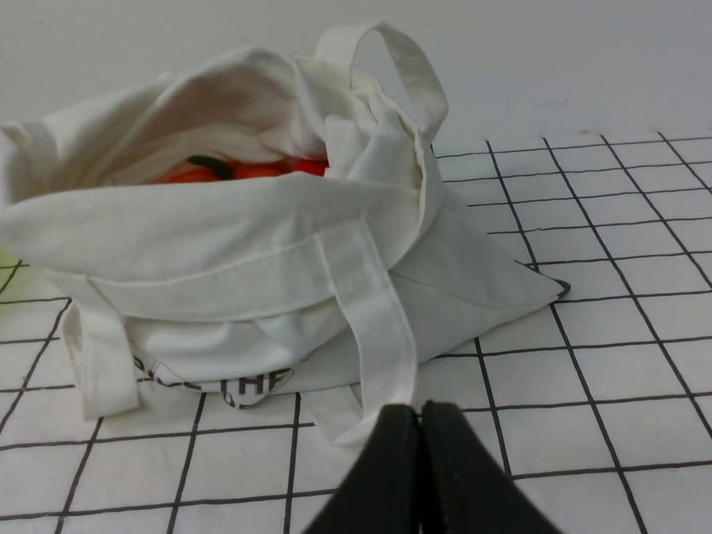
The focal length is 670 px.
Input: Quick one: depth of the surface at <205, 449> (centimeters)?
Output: 31.7 cm
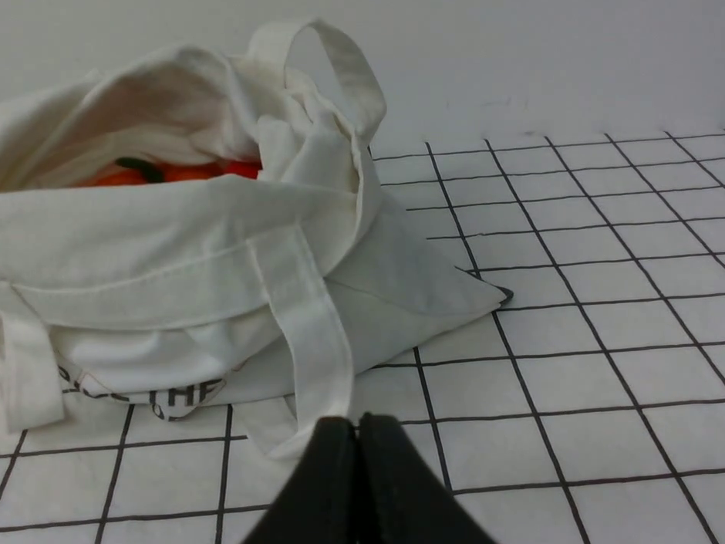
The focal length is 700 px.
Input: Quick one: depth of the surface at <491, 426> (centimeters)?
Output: 33.6 cm
